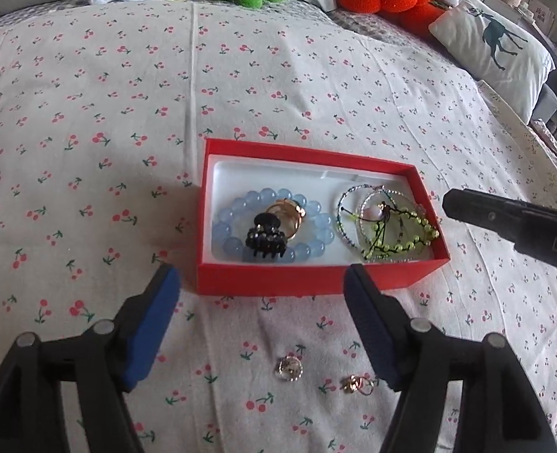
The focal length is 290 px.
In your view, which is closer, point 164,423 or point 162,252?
point 164,423

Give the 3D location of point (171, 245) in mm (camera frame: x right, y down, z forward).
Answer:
(-74, 14, 192)

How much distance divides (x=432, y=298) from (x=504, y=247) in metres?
0.174

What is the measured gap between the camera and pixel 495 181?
363 mm

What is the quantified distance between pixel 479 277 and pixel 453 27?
72.6cm

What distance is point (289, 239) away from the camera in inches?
6.87

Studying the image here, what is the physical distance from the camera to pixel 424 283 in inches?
9.23

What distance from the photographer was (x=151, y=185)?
0.207 m

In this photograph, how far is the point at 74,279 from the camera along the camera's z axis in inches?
6.05

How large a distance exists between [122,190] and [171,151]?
5.6 cm

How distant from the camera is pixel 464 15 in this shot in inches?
21.20

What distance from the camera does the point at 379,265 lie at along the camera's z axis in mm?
168

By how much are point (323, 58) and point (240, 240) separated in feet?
1.042

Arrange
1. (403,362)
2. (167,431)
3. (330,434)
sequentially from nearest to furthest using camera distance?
(403,362) → (167,431) → (330,434)

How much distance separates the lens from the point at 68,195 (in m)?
0.181

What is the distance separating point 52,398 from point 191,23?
40.7cm

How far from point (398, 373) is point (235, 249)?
0.382ft

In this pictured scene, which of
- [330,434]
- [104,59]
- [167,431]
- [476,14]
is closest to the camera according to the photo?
[167,431]

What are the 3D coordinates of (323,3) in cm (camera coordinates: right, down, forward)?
(13.2, -58.7, 59.7)

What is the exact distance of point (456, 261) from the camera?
25.6cm

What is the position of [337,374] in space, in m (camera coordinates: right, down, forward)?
(0.042, 0.103, 0.178)

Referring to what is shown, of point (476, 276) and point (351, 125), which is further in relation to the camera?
point (351, 125)

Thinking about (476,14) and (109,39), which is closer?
(109,39)
